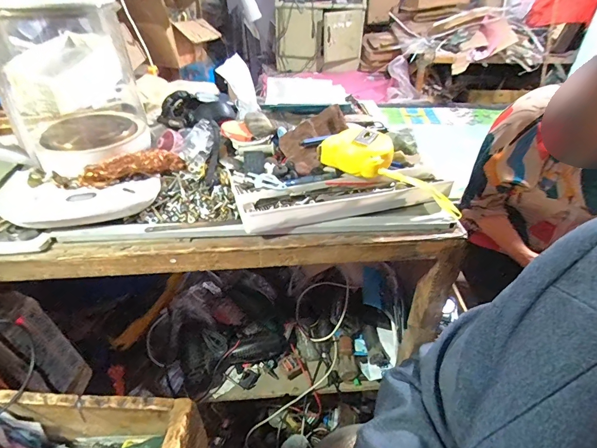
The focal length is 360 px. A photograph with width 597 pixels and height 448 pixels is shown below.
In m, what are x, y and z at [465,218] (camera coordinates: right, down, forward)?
(0.496, -0.017, 1.072)

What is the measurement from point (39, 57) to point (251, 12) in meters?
1.73

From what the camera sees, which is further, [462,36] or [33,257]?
[462,36]

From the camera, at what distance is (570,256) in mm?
218

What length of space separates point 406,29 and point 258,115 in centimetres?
227.1

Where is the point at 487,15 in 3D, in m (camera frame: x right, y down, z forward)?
(1.055, -1.161, 2.015)

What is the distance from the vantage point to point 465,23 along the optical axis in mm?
2050

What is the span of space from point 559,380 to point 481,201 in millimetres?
941

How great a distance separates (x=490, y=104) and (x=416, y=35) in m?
0.64

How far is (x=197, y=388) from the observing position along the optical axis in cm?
67.8

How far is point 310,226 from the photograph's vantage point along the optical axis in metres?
0.42

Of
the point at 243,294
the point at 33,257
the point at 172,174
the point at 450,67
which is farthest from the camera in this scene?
the point at 450,67

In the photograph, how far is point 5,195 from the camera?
0.42m

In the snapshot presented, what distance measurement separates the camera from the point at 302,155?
0.48 m

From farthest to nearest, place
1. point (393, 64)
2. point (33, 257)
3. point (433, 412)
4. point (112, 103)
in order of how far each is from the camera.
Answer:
point (393, 64) > point (112, 103) > point (33, 257) > point (433, 412)

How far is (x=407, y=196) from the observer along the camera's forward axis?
1.450ft

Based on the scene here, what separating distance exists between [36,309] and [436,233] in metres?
0.55

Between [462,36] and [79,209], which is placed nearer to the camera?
[79,209]

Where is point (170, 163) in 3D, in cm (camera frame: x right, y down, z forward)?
(-16.5, -7.7, 47.4)

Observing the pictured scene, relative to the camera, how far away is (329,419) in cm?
87.3

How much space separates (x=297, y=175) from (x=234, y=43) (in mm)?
1854

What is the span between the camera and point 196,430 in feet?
1.29
